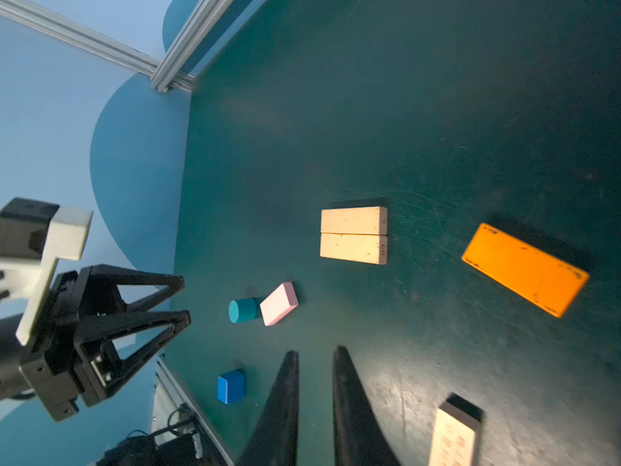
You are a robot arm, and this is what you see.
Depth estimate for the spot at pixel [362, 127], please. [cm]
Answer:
Approx. 27.5 centimetres.
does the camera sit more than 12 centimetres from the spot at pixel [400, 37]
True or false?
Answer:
True.
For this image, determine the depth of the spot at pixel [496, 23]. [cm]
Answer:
Approx. 18.8 centimetres.
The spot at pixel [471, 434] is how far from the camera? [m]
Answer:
Approx. 0.182 metres.
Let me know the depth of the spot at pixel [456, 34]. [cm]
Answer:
Approx. 20.8 centimetres.
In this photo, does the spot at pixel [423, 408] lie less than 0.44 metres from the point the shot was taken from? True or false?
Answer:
True.
